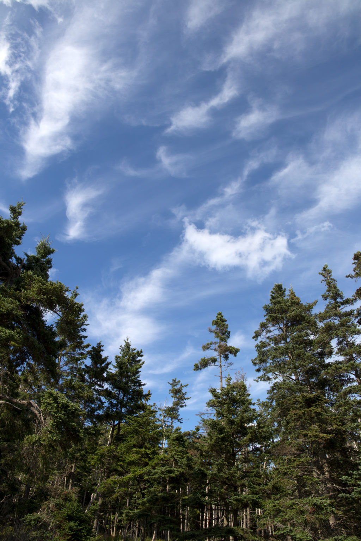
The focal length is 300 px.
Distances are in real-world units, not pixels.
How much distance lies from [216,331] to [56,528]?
19056mm

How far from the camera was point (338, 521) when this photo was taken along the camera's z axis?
16.9 m

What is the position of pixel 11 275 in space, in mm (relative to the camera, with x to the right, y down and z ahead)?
(-8752, 265, 15438)

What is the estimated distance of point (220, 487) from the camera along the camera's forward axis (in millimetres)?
19203

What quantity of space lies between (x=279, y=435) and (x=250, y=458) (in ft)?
13.2

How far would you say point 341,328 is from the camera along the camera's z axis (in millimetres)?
22484

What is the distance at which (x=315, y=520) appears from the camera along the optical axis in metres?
15.0

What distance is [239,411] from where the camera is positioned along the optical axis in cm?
1998

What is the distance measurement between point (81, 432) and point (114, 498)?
1731 centimetres

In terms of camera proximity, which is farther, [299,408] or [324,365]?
[324,365]

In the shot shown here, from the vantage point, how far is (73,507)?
1719 centimetres

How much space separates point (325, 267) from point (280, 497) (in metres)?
17.9

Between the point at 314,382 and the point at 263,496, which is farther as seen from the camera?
the point at 314,382

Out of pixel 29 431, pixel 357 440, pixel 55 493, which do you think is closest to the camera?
pixel 29 431

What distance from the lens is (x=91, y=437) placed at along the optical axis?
85.5ft

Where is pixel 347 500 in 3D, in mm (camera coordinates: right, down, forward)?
(9301, 12810, 16578)

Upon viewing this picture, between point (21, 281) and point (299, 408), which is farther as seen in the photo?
point (299, 408)

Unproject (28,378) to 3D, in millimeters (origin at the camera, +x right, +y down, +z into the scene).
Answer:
(-7737, 5496, 15164)

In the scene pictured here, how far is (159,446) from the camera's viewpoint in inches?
1009

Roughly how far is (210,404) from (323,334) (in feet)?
35.8

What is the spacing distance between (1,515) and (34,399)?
7255mm

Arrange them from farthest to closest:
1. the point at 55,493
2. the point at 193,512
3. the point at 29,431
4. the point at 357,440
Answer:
1. the point at 193,512
2. the point at 55,493
3. the point at 357,440
4. the point at 29,431

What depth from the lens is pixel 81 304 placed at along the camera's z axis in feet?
48.4
